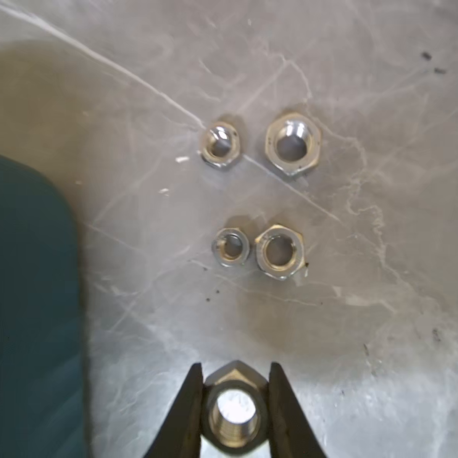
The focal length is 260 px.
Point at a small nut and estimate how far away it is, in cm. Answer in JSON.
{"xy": [219, 140], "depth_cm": 12.4}
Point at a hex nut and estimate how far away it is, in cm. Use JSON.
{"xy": [229, 260], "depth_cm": 12.0}
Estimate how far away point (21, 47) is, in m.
0.14
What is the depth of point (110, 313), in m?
0.13
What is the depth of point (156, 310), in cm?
13.0
